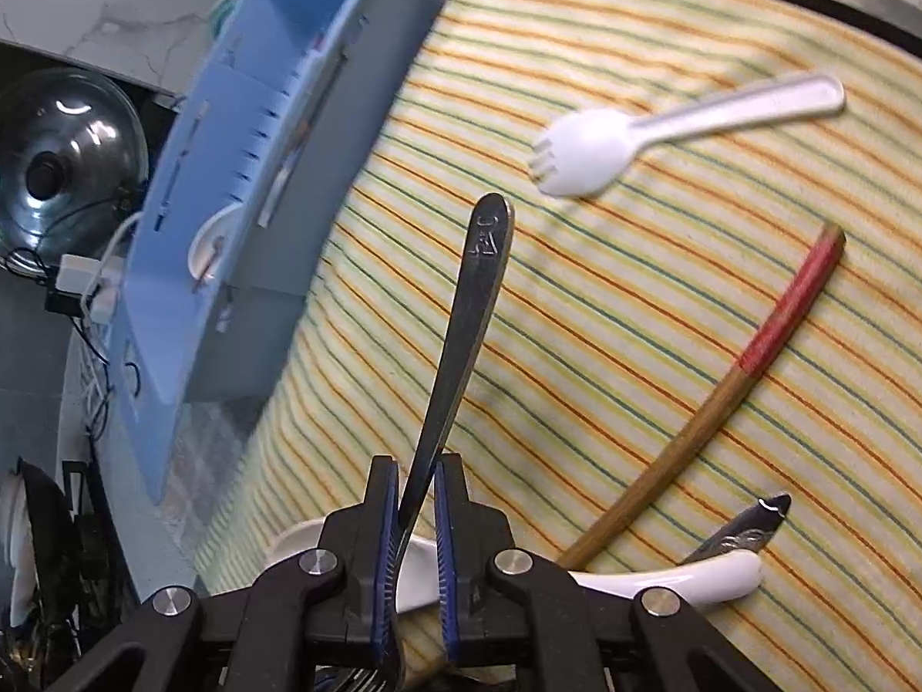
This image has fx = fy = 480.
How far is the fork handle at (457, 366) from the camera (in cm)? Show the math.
Real size ≈ 7.7 cm
Endpoints: (428, 488), (499, 195)
Size in pixels = √((499 - 428)² + (488 - 195)²) = 301 px
Distance from the camera = focal length × real size / size in pixels = 480 × 7.7 / 301 = 12.3 cm
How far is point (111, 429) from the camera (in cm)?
56.6
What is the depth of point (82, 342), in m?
0.64
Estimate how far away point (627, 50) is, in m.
0.13
